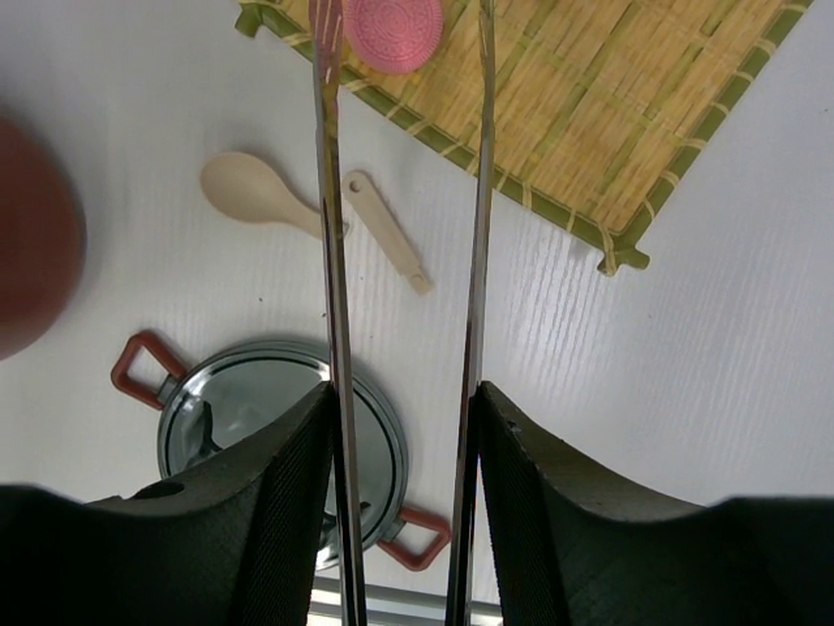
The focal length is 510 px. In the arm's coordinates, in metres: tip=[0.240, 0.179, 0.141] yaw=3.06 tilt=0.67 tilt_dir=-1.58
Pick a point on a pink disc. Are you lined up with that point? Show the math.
Pink disc: pixel (395, 35)
Going straight down, the gripper lands at: (421, 306)
Error right in the picture: about -0.012 m
Error up in the picture: about 0.128 m
Picture right, in the arm's axes = (cos(yaw), sin(yaw)) = (cos(3.06), sin(3.06)) = (-0.997, 0.082)
Picture up, in the arm's axes = (-sin(yaw), cos(yaw)) = (-0.082, -0.997)
Move = error right * picture right + error up * picture up = -0.012 * (-0.997, 0.082) + 0.128 * (-0.082, -0.997) = (0.001, -0.129) m
Goal = tip + move = (0.240, 0.179) + (0.001, -0.129) = (0.241, 0.050) m
Length of the move = sqrt(0.001^2 + (-0.129)^2) = 0.129 m
Lined up (within 0.02 m)? 0.129 >= 0.02, so no
